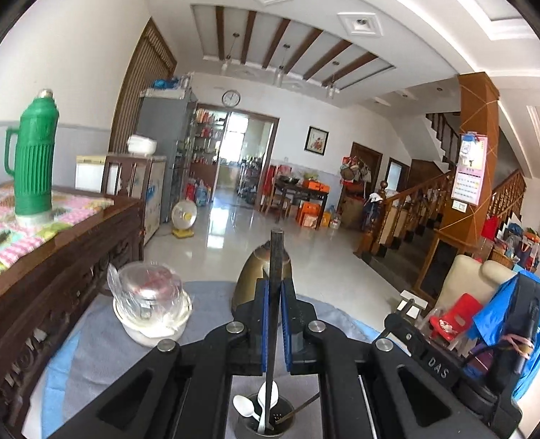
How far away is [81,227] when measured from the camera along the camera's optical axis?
0.39 meters

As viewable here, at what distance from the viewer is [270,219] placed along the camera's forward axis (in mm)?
4141

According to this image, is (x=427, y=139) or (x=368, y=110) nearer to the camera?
(x=427, y=139)

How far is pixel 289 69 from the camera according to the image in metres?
3.09

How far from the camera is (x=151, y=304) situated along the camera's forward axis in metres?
0.35

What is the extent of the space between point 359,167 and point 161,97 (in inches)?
172.06

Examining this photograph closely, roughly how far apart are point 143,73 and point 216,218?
2482 millimetres

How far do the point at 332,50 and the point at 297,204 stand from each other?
3034 millimetres

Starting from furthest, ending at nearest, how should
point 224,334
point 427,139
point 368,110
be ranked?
1. point 368,110
2. point 427,139
3. point 224,334

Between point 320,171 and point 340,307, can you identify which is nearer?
point 340,307

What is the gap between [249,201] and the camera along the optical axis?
16.136 feet

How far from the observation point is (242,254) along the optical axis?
95.06 inches

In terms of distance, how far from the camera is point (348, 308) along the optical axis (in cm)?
174.7

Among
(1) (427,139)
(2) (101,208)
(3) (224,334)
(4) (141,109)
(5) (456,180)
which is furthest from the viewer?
(1) (427,139)

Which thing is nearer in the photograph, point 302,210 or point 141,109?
point 141,109

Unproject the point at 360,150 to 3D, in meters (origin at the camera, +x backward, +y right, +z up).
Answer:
(-4.731, 2.142, 1.642)

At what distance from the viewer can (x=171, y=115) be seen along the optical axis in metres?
2.35

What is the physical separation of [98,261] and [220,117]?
4.26 meters

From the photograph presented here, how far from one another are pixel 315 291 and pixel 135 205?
1.73m

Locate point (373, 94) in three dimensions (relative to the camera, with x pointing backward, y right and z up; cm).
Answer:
(-311.6, 182.4, 222.3)

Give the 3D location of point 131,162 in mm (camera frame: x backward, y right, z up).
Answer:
(-1253, -945, 395)

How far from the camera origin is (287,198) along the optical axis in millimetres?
4445

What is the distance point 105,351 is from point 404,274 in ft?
9.58
